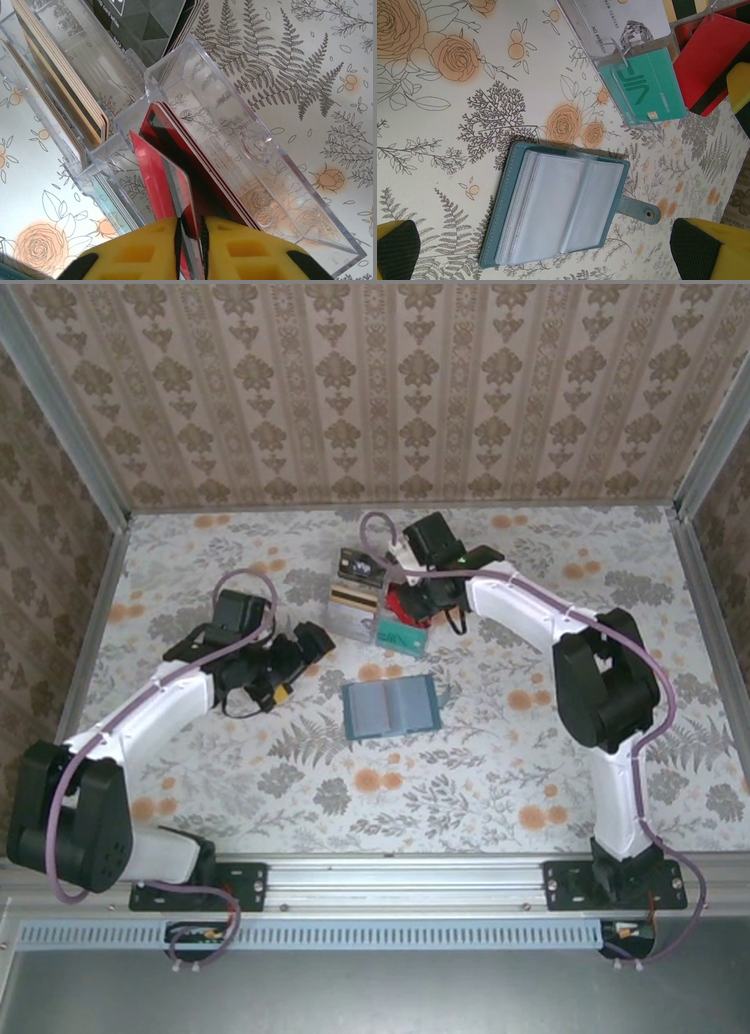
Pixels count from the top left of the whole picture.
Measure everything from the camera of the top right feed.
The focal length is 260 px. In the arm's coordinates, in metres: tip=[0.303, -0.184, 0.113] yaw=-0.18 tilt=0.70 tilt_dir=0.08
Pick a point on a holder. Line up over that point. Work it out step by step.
Holder: at (560, 209)
Spot straight below the gripper: (446, 157)
Offset right in the picture: about 0.087 m
Offset up in the picture: about -0.067 m
Picture right, in the arm's axes = (cos(yaw), sin(yaw)) = (cos(-0.18), sin(-0.18)) = (0.984, -0.179)
Picture up, in the arm's axes = (-sin(yaw), cos(yaw)) = (0.179, 0.984)
Move = offset right * picture right + offset up * picture up = 0.087 * (0.984, -0.179) + (-0.067) * (0.179, 0.984) = (0.074, -0.082) m
Target = tip + move = (0.303, -0.184) + (0.074, -0.082) = (0.377, -0.266) m
Length of the move = sqrt(0.074^2 + (-0.082)^2) = 0.110 m
Already lined up (within 0.02 m)? 0.110 >= 0.02, so no
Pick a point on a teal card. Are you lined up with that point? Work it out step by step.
Teal card: at (647, 92)
Spot straight below the gripper: (446, 157)
Offset right in the picture: about 0.174 m
Offset up in the picture: about 0.029 m
Picture right, in the arm's axes = (cos(yaw), sin(yaw)) = (cos(-0.18), sin(-0.18)) = (0.984, -0.179)
Picture up, in the arm's axes = (-sin(yaw), cos(yaw)) = (0.179, 0.984)
Move = offset right * picture right + offset up * picture up = 0.174 * (0.984, -0.179) + 0.029 * (0.179, 0.984) = (0.176, -0.003) m
Target = tip + move = (0.303, -0.184) + (0.176, -0.003) = (0.479, -0.187) m
Length of the move = sqrt(0.176^2 + (-0.003)^2) = 0.176 m
Lined up (within 0.02 m)? 0.176 >= 0.02, so no
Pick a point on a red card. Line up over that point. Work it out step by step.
Red card: at (711, 59)
Spot straight below the gripper: (446, 157)
Offset right in the picture: about 0.190 m
Offset up in the picture: about 0.058 m
Picture right, in the arm's axes = (cos(yaw), sin(yaw)) = (cos(-0.18), sin(-0.18)) = (0.984, -0.179)
Picture up, in the arm's axes = (-sin(yaw), cos(yaw)) = (0.179, 0.984)
Move = offset right * picture right + offset up * picture up = 0.190 * (0.984, -0.179) + 0.058 * (0.179, 0.984) = (0.197, 0.023) m
Target = tip + move = (0.303, -0.184) + (0.197, 0.023) = (0.500, -0.161) m
Length of the move = sqrt(0.197^2 + 0.023^2) = 0.198 m
Already lined up (within 0.02 m)? 0.198 >= 0.02, so no
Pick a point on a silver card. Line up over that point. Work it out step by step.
Silver card: at (627, 2)
Spot straight below the gripper: (446, 157)
Offset right in the picture: about 0.114 m
Offset up in the picture: about 0.095 m
Picture right, in the arm's axes = (cos(yaw), sin(yaw)) = (cos(-0.18), sin(-0.18)) = (0.984, -0.179)
Picture up, in the arm's axes = (-sin(yaw), cos(yaw)) = (0.179, 0.984)
Move = offset right * picture right + offset up * picture up = 0.114 * (0.984, -0.179) + 0.095 * (0.179, 0.984) = (0.129, 0.073) m
Target = tip + move = (0.303, -0.184) + (0.129, 0.073) = (0.432, -0.111) m
Length of the move = sqrt(0.129^2 + 0.073^2) = 0.148 m
Already lined up (within 0.02 m)? 0.148 >= 0.02, so no
